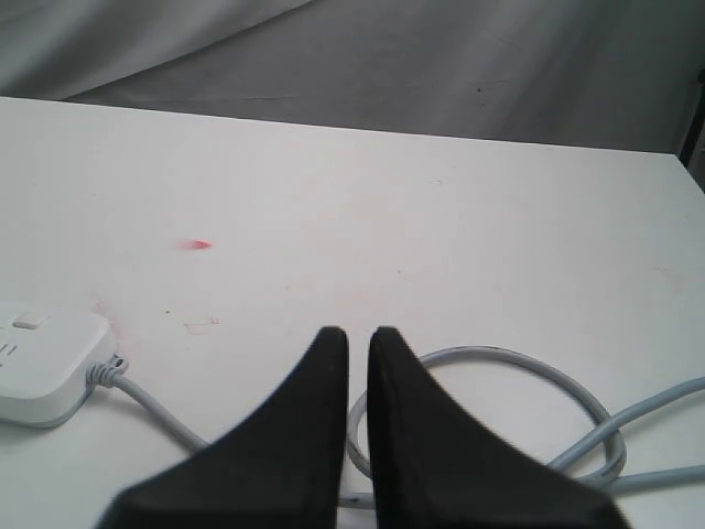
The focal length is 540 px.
For alignment with the switch, what lateral step should the arm take? (Unit: centimeters) Left 19.9 cm
gripper pushed 30 cm where it points... still short of the switch? No
